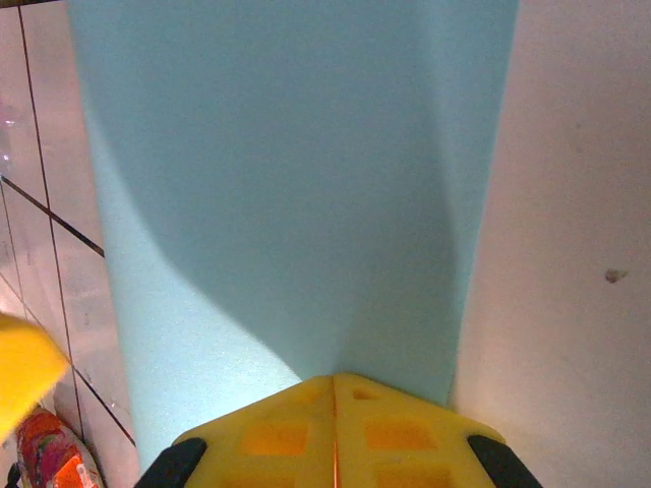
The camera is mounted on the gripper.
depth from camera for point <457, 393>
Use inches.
2.9 inches
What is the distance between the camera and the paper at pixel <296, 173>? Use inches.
3.5 inches
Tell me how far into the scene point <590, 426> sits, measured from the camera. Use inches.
2.4 inches
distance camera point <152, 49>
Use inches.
4.5 inches
